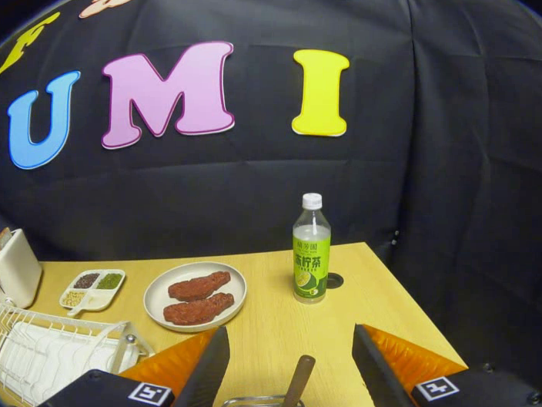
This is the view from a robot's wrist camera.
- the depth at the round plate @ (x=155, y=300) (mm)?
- 406 mm
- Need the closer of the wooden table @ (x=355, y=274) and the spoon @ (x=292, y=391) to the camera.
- The spoon
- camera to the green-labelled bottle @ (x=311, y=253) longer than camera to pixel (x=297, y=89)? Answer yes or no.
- No
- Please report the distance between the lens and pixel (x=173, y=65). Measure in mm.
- 520 mm
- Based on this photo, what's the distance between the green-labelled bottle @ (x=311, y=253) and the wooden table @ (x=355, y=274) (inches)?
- 6.6 in
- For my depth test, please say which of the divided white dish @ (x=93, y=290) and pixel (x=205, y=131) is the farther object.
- Pixel (x=205, y=131)
